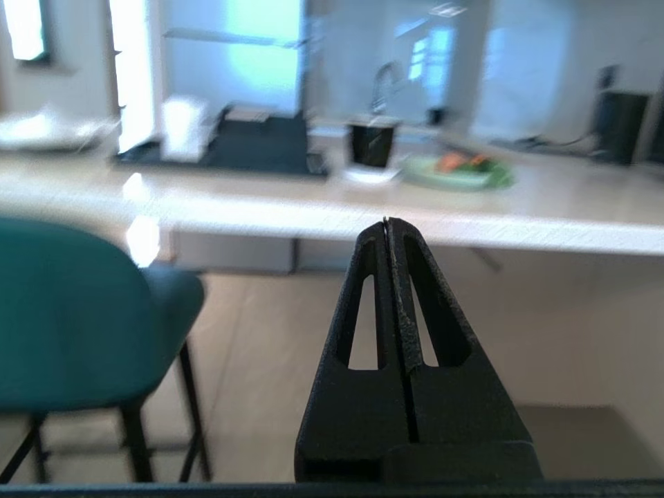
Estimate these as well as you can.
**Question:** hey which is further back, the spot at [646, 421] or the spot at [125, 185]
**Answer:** The spot at [646, 421]

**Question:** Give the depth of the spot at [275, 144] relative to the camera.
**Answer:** Around 76.9 centimeters

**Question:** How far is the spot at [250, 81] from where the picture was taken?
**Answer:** Around 216.5 centimeters

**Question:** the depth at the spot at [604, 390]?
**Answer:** Around 101.7 centimeters

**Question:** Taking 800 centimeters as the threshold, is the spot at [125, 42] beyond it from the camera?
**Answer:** No

